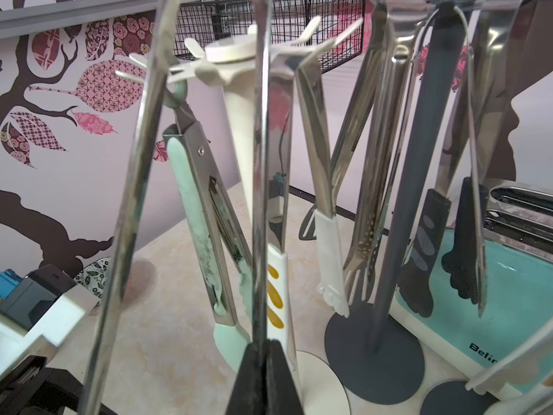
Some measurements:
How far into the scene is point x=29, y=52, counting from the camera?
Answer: The camera is 41.7 cm from point x=29, y=52.
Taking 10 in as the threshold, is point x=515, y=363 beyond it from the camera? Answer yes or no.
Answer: no
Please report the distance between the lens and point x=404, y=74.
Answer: Roughly 16.6 cm.
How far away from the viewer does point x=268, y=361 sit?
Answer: That's 8.4 cm.
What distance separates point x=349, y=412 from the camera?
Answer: It's 34.6 cm away.
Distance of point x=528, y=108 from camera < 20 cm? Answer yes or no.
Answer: no
